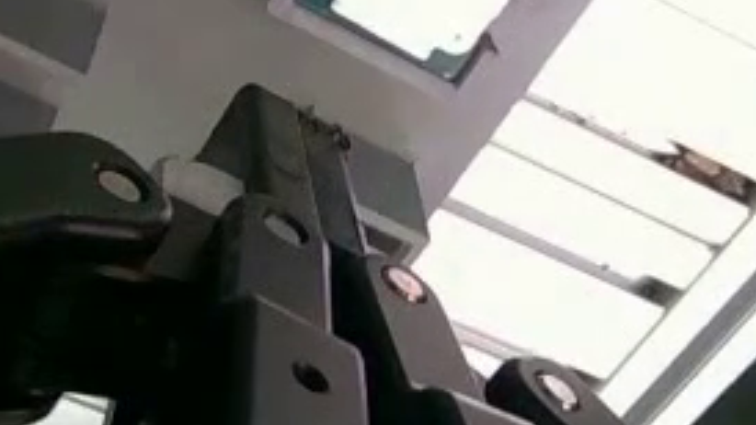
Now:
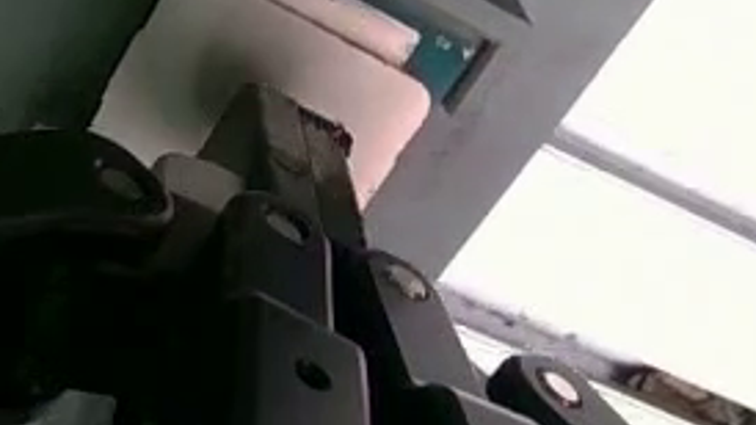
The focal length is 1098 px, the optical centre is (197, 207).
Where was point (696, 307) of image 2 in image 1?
[713, 99]
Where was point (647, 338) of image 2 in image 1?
[683, 116]
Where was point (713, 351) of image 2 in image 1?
[724, 133]
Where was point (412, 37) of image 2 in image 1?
out of view
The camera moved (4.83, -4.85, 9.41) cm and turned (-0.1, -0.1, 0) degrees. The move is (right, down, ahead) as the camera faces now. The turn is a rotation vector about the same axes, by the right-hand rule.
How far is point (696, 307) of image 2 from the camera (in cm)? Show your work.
Match in image 1: (713, 99)
Lens distortion: small
Without the rotation = (713, 99) rotated by (0.1, 0.1, 0) degrees = (715, 97)
Disparity in y = 97 - 307 = -210 px
Pixels from centre = 97 - 207 = -110 px
Depth = (focal length × move down - pixels from centre × move ahead) / disparity = (1098 × (-4.85) - (-110) × 9.41) / (-210) = (-5325.3 - (-1035.1)) / (-210) = -4290.2 / (-210) = 20.4 cm
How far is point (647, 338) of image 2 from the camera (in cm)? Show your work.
Match in image 1: (683, 116)
Lens distortion: small
Without the rotation = (683, 116) rotated by (0.1, 0.1, 0) degrees = (685, 114)
Disparity in y = 114 - 338 = -224 px
Pixels from centre = 114 - 207 = -93 px
Depth = (focal length × move down - pixels from centre × move ahead) / disparity = (1098 × (-4.85) - (-93) × 9.41) / (-224) = (-5325.3 - (-875.13)) / (-224) = -4450.17 / (-224) = 19.9 cm
